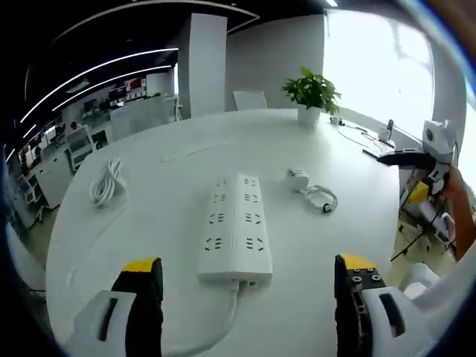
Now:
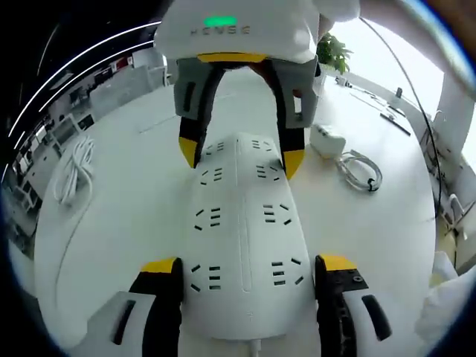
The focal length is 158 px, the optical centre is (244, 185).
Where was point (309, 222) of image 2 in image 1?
[275, 227]
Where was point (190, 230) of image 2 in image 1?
[207, 222]
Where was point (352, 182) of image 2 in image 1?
[311, 206]
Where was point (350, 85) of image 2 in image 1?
[343, 123]
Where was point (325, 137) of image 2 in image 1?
[293, 176]
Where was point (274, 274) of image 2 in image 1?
[247, 241]
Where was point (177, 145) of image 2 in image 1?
[195, 176]
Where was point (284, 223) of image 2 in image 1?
[256, 221]
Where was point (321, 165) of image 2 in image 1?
[290, 195]
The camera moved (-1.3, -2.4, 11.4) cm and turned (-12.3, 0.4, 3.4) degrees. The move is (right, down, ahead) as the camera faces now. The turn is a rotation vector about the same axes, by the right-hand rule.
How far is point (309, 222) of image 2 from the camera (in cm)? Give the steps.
Same point in image 1: (275, 227)
Lens distortion: too large to triangulate
Depth ~ 13.8 cm
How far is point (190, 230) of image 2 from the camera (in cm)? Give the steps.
Same point in image 1: (207, 222)
Lens distortion: small
Without the rotation = (207, 222) rotated by (12.3, -0.4, -3.4) degrees = (208, 190)
Disparity in y = 190 - 230 = -40 px
Pixels from centre = 190 - 185 = 5 px
Depth = (focal length * move down - pixels from centre * move ahead) / disparity = (158 * (-2.4) - 5 * 11.4) / (-40) = (-379.2 - 57) / (-40) = -436.2 / (-40) = 10.9 cm
